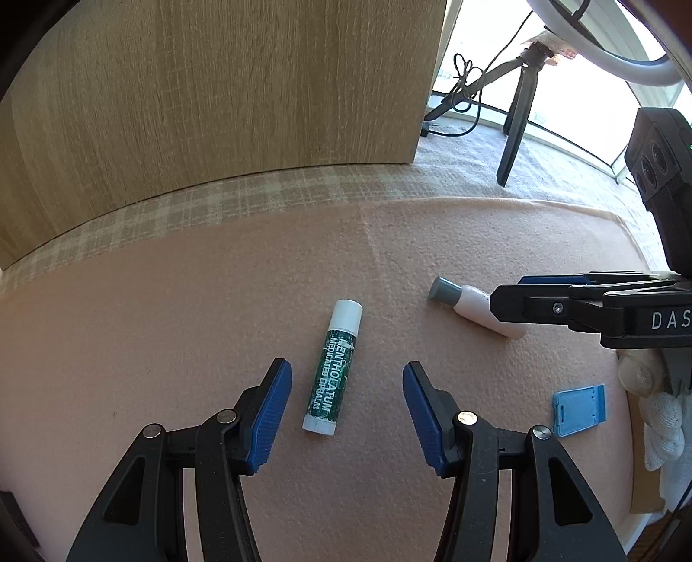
The spot at pixel column 168, row 212 is more remote from the camera than the spot at pixel column 341, row 306 by 31 mm.
The spot at pixel column 207, row 442 and the spot at pixel column 520, row 306 differ in depth, and the closer of them is the spot at pixel column 207, row 442.
The real-world distance between the spot at pixel column 207, row 442 and the spot at pixel column 168, row 212 is approximately 187 mm.
The estimated depth of the spot at pixel column 156, row 117 from the camera is 125 mm.
